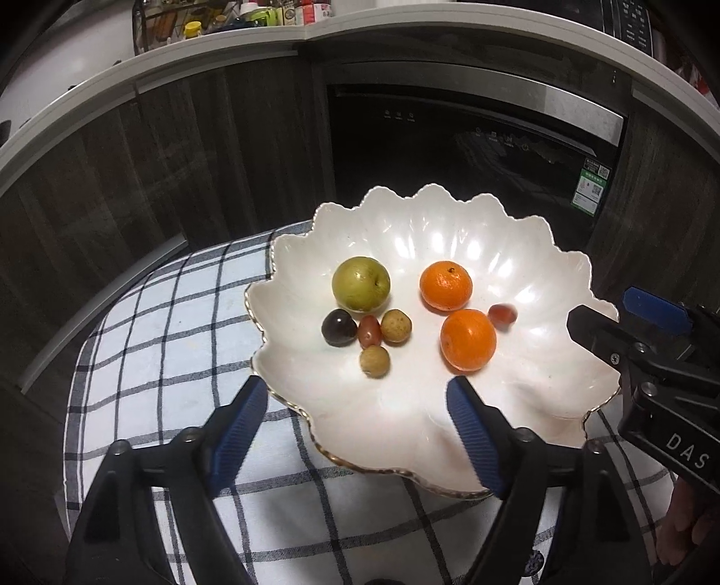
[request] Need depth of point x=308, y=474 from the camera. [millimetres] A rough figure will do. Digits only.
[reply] 161
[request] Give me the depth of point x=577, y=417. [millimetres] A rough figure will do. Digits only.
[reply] 117
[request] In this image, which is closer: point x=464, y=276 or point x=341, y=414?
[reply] point x=341, y=414
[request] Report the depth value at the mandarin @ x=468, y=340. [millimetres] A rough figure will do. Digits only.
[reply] 178
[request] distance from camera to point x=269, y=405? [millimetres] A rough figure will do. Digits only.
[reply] 198
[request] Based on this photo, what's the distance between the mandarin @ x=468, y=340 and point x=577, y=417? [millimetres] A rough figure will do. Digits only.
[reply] 95
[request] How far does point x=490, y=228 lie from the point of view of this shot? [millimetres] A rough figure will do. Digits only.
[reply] 260
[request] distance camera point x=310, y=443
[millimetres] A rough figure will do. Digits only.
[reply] 176
